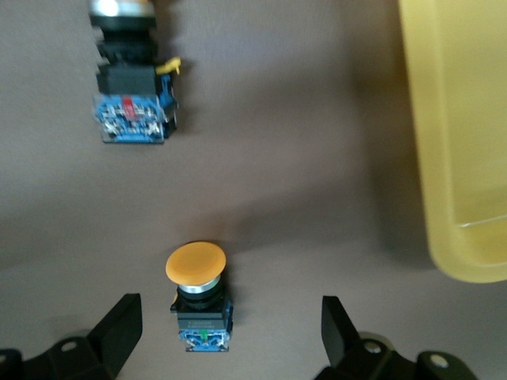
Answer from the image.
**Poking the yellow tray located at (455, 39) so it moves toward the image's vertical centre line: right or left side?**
right

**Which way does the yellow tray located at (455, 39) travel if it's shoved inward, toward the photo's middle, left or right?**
left

